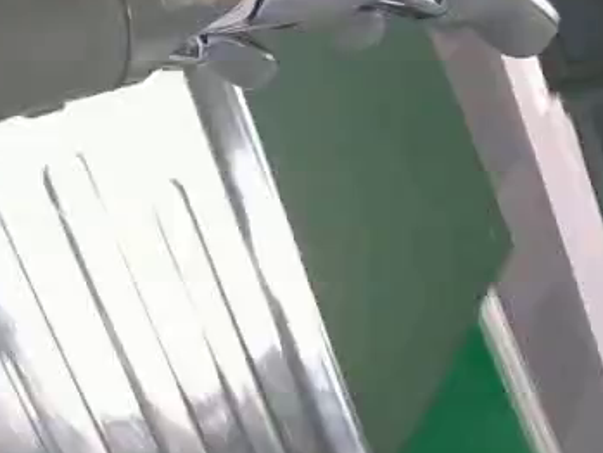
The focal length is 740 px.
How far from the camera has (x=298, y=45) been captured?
1.660 feet

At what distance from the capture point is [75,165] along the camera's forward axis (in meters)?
0.299

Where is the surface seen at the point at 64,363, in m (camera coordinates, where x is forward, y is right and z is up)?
(0.283, -0.088, -0.051)

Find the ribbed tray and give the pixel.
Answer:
(120, 384)

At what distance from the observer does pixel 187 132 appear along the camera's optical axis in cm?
33.8

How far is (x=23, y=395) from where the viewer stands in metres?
0.272

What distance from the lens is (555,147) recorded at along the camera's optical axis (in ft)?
7.194

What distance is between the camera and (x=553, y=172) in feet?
7.217

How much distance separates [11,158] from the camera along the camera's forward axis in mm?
282

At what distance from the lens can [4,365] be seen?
0.883 ft

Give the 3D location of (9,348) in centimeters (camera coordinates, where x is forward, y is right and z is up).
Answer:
(27.1, -10.3, -4.3)

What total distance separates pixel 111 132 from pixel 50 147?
2.8 cm
